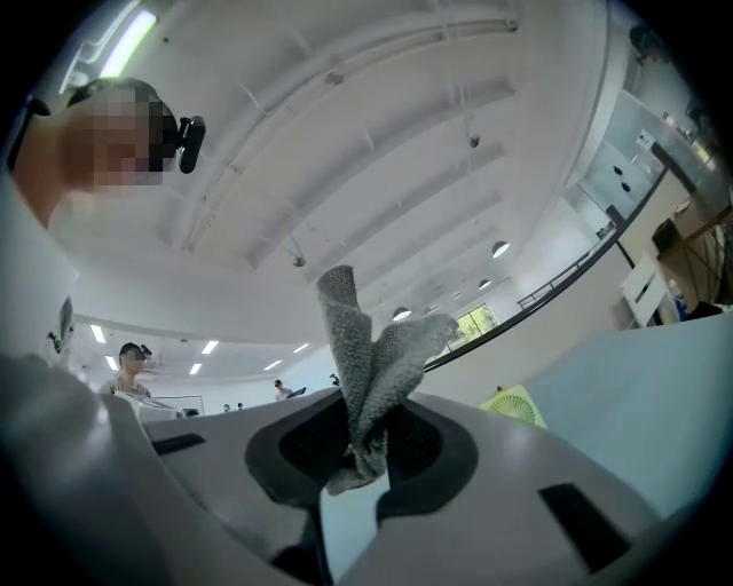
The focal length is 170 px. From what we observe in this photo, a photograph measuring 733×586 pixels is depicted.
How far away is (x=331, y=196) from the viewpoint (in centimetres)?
231.5

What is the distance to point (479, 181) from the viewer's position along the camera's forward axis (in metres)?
3.136

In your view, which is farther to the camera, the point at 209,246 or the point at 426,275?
the point at 426,275

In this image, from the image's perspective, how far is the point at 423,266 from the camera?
5.237 meters

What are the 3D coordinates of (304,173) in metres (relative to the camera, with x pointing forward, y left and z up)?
(1.955, 0.830, 1.677)

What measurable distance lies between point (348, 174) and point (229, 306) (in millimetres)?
2632

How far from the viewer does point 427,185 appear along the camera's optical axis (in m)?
3.020

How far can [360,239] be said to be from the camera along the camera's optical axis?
355.0cm

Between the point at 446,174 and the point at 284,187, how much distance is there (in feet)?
9.997

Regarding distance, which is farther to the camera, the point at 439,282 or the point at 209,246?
the point at 439,282

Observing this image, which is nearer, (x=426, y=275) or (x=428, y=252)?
(x=428, y=252)

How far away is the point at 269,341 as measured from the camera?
2665 mm

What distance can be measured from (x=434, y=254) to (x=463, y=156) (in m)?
2.795

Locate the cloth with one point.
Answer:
[360, 367]

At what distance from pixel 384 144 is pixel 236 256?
2939 millimetres

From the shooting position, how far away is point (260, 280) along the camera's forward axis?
116.28 inches

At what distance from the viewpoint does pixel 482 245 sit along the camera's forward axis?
5052 mm

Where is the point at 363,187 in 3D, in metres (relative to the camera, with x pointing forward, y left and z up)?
(2.600, 0.036, 1.858)
